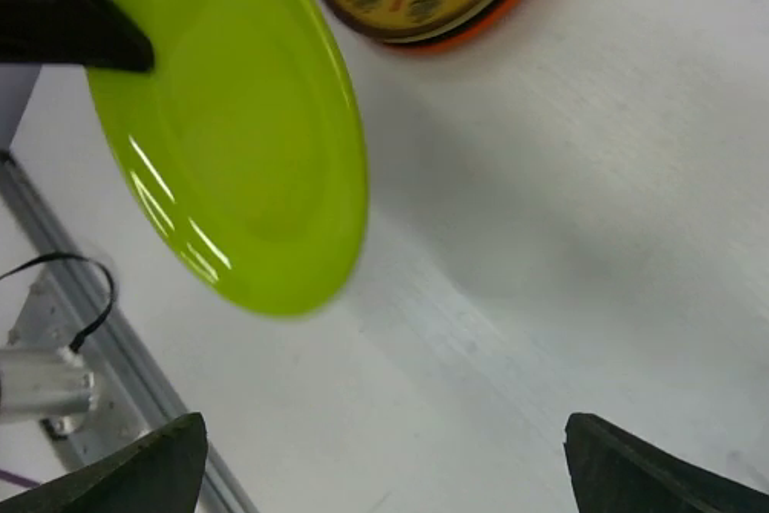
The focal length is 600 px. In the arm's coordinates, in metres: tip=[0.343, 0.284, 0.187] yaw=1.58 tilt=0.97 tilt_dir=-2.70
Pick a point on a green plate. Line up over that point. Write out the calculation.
Green plate: at (238, 146)
Going straight down, the gripper lands at: (580, 378)
Gap right in the image ≈ -0.098 m
Gap up in the image ≈ 0.100 m
Image right, in the arm's axes = (cos(yaw), sin(yaw)) = (cos(1.58), sin(1.58)) = (-0.009, 1.000)
Image up, in the arm's axes = (-sin(yaw), cos(yaw)) = (-1.000, -0.009)
Move = gap right × image right + gap up × image up = -0.098 × (-0.009, 1.000) + 0.100 × (-1.000, -0.009) = (-0.099, -0.099) m
New position = tip + move = (0.343, 0.284) + (-0.099, -0.099) = (0.244, 0.185) m
Length of the move = √((-0.099)² + (-0.099)²) = 0.140 m
Lined up before moving (within 0.02 m)? 0.140 ≥ 0.02, so no
